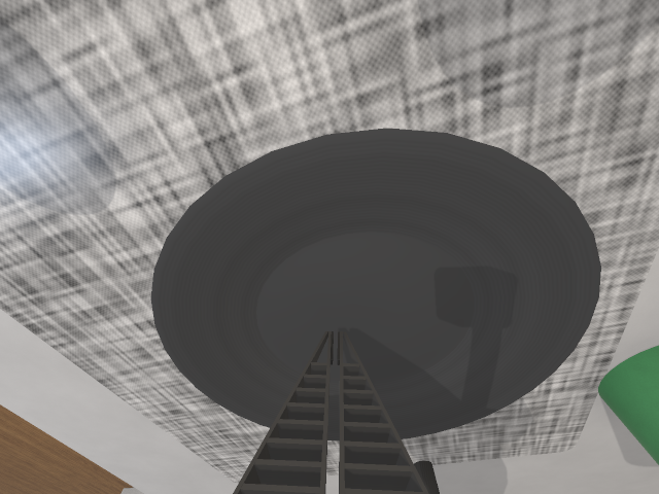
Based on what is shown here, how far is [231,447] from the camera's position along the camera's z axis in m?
0.264

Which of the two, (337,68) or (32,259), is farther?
(32,259)

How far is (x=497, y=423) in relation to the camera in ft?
0.761

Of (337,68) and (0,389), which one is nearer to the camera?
(337,68)

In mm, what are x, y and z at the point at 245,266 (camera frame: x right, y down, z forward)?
(-42, 10, 132)

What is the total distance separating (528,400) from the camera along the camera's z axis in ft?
0.694

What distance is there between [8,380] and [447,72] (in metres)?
0.358

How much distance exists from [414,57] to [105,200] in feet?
0.481

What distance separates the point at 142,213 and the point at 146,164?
0.026 m

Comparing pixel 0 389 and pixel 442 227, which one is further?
pixel 0 389

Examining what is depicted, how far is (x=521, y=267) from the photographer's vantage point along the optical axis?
0.126 metres

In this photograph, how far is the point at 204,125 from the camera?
10.6cm

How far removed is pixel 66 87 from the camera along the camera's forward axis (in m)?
0.100

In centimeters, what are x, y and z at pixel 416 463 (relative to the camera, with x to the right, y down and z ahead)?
(9.2, 22.9, 27.7)

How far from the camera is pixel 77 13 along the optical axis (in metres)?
0.088

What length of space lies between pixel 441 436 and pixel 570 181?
0.245 m

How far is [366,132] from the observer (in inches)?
3.40
